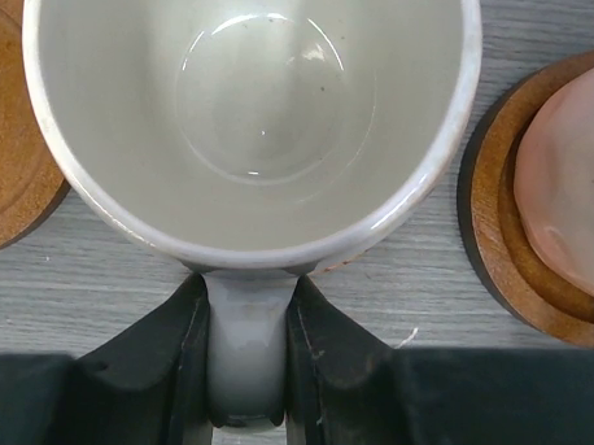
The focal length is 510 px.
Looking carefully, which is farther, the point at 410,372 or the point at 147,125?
the point at 147,125

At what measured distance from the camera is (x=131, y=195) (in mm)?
101

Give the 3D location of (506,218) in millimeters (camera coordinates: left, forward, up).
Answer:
(-74, 187, 2)

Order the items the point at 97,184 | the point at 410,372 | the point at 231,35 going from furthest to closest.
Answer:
the point at 231,35, the point at 97,184, the point at 410,372

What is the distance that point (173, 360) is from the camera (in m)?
0.078

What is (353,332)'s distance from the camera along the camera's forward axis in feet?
0.302

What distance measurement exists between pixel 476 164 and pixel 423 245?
0.116ft

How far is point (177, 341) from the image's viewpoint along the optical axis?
86 mm

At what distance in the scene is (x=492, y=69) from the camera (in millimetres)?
196

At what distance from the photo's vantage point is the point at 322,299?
0.112m

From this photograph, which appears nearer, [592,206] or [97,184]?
[97,184]

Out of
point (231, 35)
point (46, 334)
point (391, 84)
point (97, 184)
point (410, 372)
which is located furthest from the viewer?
point (46, 334)

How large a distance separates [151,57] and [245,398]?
91mm

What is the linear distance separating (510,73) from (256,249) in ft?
0.483

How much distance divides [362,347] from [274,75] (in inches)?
4.18

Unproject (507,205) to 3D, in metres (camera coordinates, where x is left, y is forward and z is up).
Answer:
(-0.075, 0.187, 0.006)

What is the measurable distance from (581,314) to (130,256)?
0.166 meters

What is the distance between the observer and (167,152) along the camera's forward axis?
14.2 centimetres

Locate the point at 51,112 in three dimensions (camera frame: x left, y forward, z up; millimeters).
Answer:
(45, 89, 20)

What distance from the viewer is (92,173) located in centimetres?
9.2

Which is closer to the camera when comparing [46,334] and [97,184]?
[97,184]

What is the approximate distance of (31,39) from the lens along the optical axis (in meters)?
0.088
